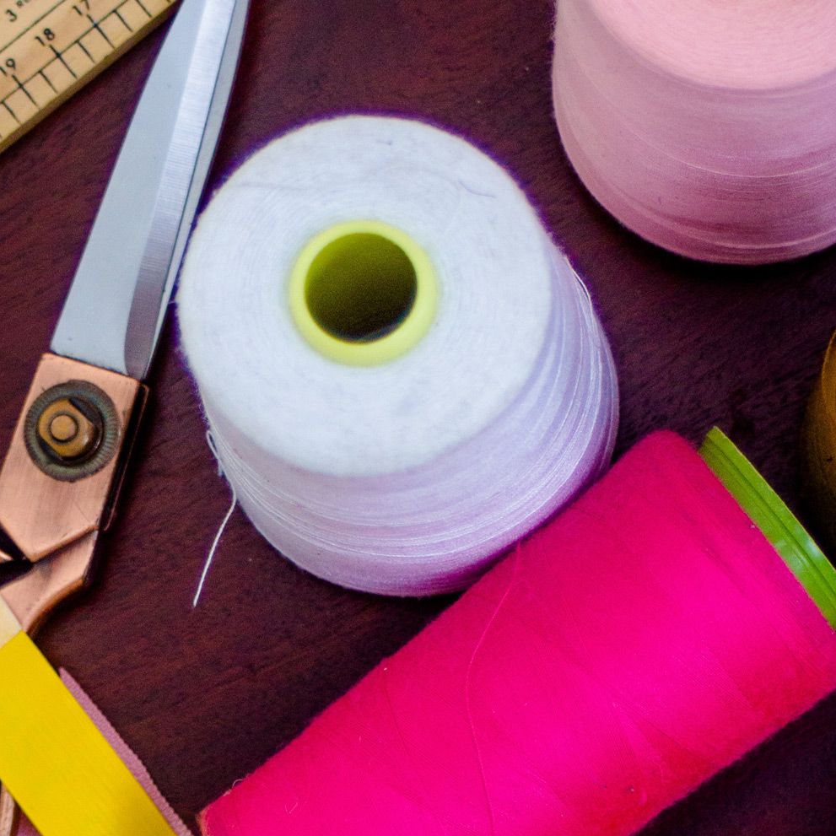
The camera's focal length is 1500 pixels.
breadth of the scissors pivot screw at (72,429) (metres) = 0.017
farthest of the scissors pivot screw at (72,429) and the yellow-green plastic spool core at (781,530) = scissors pivot screw
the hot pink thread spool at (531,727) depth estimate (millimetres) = 234
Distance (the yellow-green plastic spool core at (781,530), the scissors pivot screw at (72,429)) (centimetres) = 12.6
